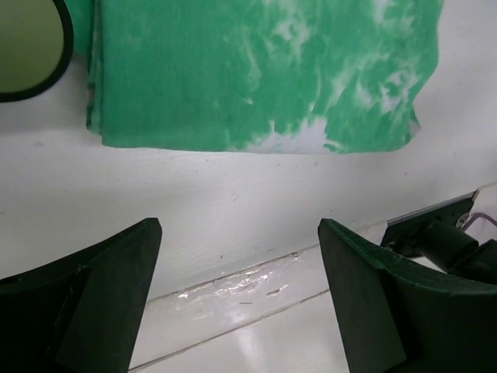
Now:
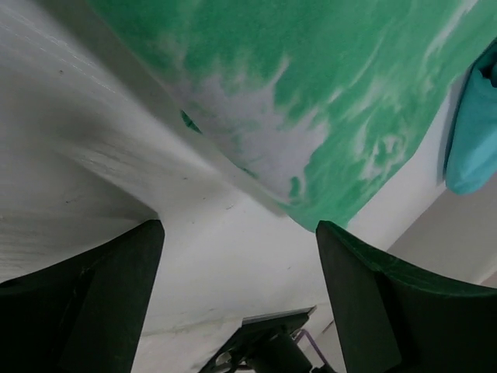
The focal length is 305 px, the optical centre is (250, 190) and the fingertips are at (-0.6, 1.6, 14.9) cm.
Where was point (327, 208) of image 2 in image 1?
[369, 142]
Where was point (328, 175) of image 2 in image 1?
[351, 128]
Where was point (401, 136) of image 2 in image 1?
[403, 68]
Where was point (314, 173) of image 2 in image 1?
[337, 135]
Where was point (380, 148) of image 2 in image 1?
[388, 87]
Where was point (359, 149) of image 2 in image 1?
[368, 100]
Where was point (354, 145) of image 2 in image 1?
[360, 102]
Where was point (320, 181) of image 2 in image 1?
[347, 134]
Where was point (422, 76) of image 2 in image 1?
[393, 23]
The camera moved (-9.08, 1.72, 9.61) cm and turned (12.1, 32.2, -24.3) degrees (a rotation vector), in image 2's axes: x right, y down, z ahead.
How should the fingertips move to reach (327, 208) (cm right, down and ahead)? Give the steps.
Same point in image 1: (369, 142)
Lens distortion: small
Without the rotation = (369, 142) rotated by (-12.1, -32.2, 24.3) degrees = (191, 222)
Shift in x = 191 − 327 = -136 px
Pixels from centre = 191 − 250 = -59 px
Depth = (focal length × move right − pixels from centre × move ahead) ÷ shift = (305 × (-9.08) − (-59) × 9.61) ÷ (-136) = (-2769.4 − (-566.99)) ÷ (-136) = -2202.41 ÷ (-136) = 16.2 cm
Right of the camera = (x − centre x) × depth ÷ focal length = (327 − 250) × 16.2 ÷ 305 = 4.1 cm
Down from the camera = (y − centre y) × depth ÷ focal length = (208 − 190) × 16.2 ÷ 305 = 1.0 cm
From the fingertips = (right, down, depth) − fingertips = (4.1, 1.0, 16.2) − (-0.6, 1.6, 14.9) = (4.7, -0.6, 1.3) cm
Would closing now pinch that exact spot? maybe
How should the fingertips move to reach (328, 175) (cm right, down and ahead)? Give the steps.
Same point in image 1: (351, 128)
Lens distortion: small
Without the rotation = (351, 128) rotated by (-12.1, -32.2, 24.3) degrees = (181, 203)
Shift in x = 181 − 328 = -147 px
Pixels from centre = 181 − 250 = -69 px
Depth = (focal length × move right − pixels from centre × move ahead) ÷ shift = (305 × (-9.08) − (-69) × 9.61) ÷ (-147) = (-2769.4 − (-663.09)) ÷ (-147) = -2106.31 ÷ (-147) = 14.3 cm
Right of the camera = (x − centre x) × depth ÷ focal length = (328 − 250) × 14.3 ÷ 305 = 3.7 cm
Down from the camera = (y − centre y) × depth ÷ focal length = (175 − 190) × 14.3 ÷ 305 = -0.7 cm
From the fingertips = (right, down, depth) − fingertips = (3.7, -0.7, 14.3) − (-0.6, 1.6, 14.9) = (4.3, -2.3, -0.6) cm
Would closing now pinch that exact spot? no
